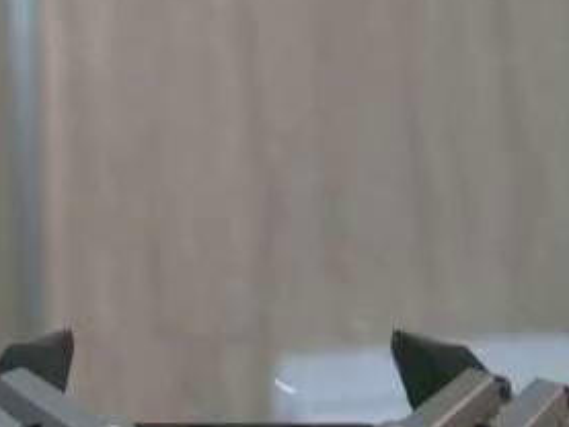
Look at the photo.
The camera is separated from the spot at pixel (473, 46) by 39 in.
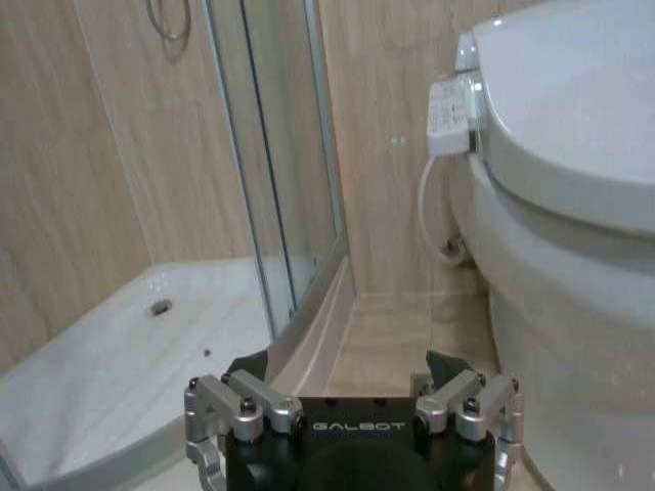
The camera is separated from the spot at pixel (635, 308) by 13 in.
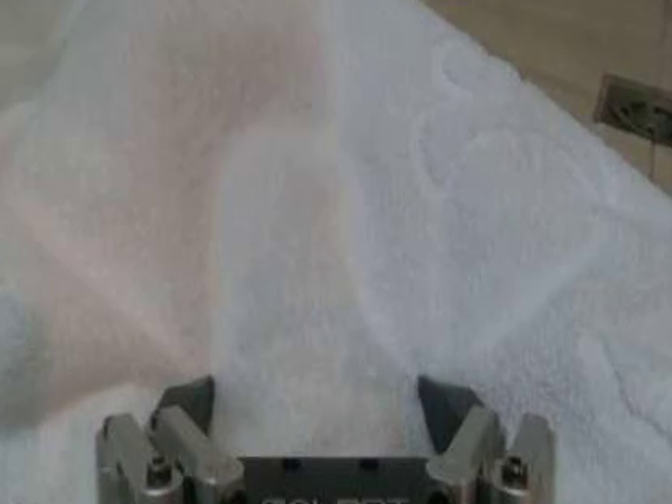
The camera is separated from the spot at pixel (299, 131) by 9 in.
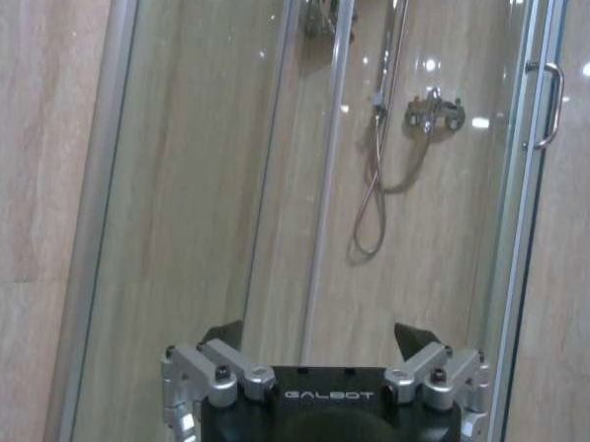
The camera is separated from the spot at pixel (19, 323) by 23 in.
